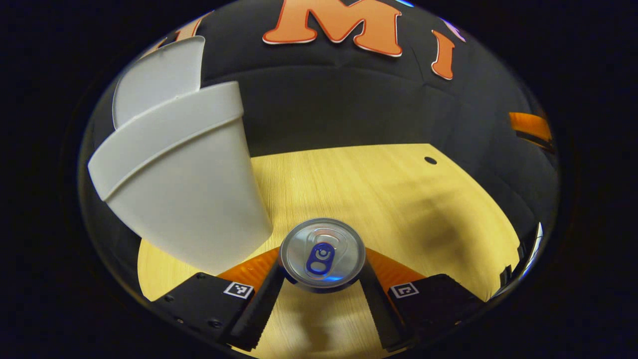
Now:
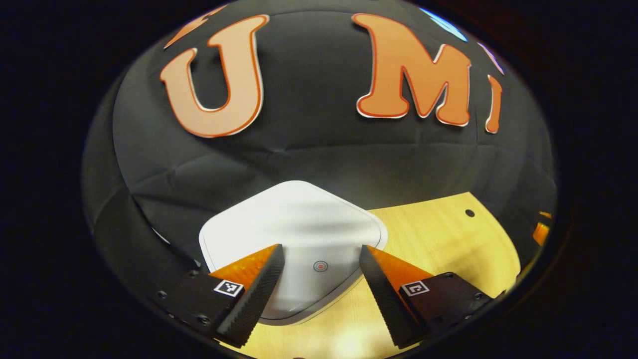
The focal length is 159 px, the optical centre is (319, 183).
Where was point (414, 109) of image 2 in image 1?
[324, 36]
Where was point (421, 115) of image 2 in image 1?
[334, 40]
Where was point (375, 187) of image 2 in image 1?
[299, 118]
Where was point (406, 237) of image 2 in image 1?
[344, 176]
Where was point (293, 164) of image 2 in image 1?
hidden
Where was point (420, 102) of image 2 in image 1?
[329, 30]
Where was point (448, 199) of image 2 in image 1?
[404, 146]
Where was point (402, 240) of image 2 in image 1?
[339, 178]
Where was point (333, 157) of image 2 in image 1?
[245, 84]
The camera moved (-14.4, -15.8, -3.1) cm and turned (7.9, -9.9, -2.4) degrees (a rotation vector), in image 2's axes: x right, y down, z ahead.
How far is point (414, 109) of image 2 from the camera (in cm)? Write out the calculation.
Same point in image 1: (324, 36)
Lens distortion: too large to triangulate
Estimated depth ≈ 27.6 cm
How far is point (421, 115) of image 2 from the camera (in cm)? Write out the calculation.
Same point in image 1: (334, 40)
Lens distortion: too large to triangulate
Estimated depth ≈ 28.3 cm
